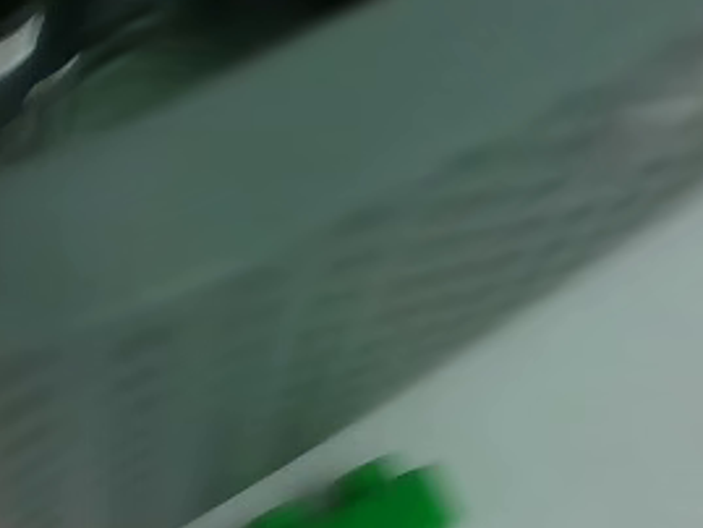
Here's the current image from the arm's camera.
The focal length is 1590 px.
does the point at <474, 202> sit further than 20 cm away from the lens No.
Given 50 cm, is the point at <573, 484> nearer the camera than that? Yes.
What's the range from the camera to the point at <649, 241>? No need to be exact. 26 cm.
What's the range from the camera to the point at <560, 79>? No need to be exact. 9 cm.
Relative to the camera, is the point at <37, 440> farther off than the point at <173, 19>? No.
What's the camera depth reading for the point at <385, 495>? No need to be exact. 23 cm.
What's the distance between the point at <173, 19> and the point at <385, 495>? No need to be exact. 8 cm.
